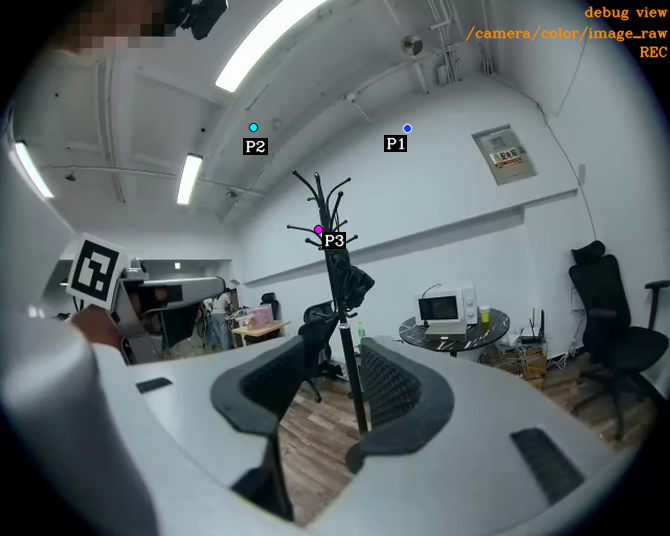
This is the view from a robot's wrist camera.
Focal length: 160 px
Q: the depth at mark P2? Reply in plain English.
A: Mark P2 lies at roughly 1.57 m from the camera.
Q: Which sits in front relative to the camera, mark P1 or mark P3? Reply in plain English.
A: Of mark P3 and mark P1, the one nearer the lens is mark P1.
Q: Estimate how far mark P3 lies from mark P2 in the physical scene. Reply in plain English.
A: Measured in 3D, the distance from mark P2 to mark P3 is 1.68 m.
